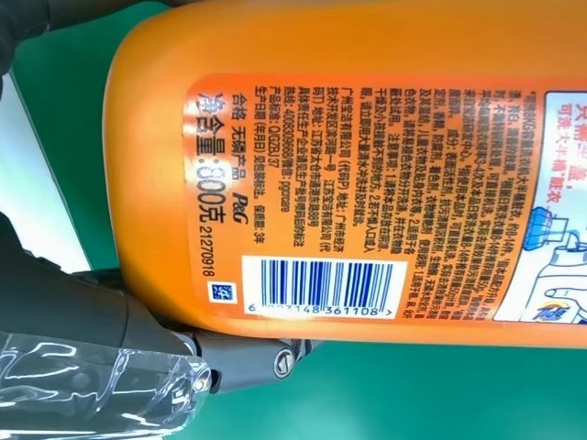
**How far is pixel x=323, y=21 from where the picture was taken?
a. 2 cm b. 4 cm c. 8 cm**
c. 8 cm

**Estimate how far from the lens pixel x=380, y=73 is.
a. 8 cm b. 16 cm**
a. 8 cm

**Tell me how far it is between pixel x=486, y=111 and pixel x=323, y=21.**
4 cm

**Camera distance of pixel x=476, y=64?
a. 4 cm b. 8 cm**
b. 8 cm

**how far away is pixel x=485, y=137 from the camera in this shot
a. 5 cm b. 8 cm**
b. 8 cm

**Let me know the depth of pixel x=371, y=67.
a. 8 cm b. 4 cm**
a. 8 cm

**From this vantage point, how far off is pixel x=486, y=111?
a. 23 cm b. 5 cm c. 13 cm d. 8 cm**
d. 8 cm

